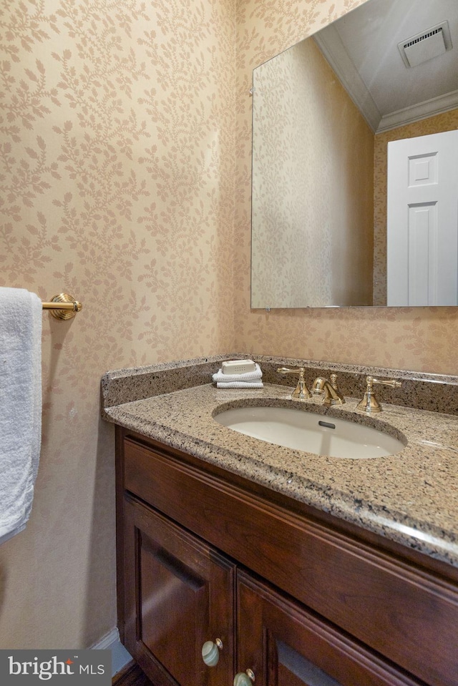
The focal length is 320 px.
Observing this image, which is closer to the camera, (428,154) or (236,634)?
(236,634)

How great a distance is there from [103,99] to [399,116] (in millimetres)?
785

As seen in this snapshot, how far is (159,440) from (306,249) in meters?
0.78

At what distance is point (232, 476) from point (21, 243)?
67 centimetres

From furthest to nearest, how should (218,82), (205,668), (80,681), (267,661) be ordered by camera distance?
(218,82)
(80,681)
(205,668)
(267,661)

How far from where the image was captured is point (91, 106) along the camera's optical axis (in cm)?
80

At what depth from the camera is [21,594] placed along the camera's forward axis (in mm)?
733

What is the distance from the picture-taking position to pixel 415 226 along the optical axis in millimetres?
847

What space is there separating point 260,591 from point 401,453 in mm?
340

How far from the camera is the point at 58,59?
2.41 feet

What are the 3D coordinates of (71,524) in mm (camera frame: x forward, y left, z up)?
(818, 404, -465)

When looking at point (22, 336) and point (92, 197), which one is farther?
point (92, 197)

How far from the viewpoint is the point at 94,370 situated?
0.84 m

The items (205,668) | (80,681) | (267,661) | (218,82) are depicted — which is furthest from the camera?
(218,82)

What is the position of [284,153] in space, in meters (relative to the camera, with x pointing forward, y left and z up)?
(1.12, -0.19, 0.67)

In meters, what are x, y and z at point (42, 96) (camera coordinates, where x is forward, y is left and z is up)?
(0.72, 0.42, 0.55)

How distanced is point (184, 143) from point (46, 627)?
1.39m

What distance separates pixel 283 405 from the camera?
0.95m

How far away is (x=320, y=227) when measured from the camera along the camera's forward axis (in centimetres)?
104

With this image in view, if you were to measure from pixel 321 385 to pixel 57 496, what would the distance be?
28.9 inches

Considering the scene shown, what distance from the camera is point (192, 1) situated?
104 centimetres

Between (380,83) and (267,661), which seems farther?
(380,83)

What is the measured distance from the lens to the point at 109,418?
0.83 meters
